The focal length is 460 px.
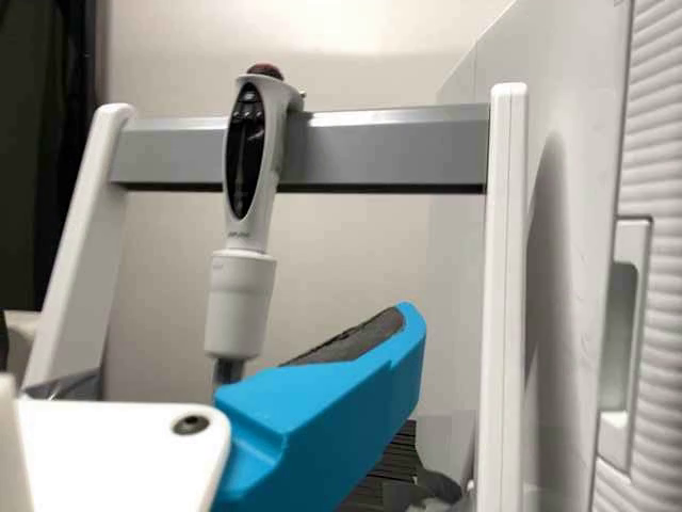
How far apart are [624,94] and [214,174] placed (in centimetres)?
23.0

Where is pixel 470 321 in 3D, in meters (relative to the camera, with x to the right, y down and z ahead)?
(0.106, 0.053, 0.380)

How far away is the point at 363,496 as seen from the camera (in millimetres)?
538

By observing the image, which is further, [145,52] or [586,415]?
[145,52]

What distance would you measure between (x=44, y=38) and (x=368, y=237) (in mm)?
770

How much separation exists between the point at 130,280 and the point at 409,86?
71.6cm

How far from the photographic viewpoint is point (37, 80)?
0.945 metres

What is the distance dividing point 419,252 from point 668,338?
685 millimetres

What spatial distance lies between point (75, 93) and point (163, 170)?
871mm

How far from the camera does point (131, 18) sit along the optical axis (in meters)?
1.036

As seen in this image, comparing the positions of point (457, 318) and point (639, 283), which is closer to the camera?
point (639, 283)

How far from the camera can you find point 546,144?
0.924 feet

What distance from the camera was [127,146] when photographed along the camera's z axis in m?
0.322

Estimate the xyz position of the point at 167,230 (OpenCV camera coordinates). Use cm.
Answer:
(-37.1, -5.6, 100.3)

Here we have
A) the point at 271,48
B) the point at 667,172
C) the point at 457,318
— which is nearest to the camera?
the point at 667,172

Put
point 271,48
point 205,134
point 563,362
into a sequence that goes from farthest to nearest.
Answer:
1. point 271,48
2. point 205,134
3. point 563,362

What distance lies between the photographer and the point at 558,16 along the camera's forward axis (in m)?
0.272

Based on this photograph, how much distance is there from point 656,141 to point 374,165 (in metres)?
0.137

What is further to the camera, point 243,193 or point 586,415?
point 243,193

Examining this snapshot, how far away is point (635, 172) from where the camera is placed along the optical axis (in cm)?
20.2

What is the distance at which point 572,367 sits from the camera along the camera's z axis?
0.242 m

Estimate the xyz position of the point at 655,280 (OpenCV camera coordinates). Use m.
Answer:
(0.128, 0.009, 0.191)

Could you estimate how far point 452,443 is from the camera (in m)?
0.408
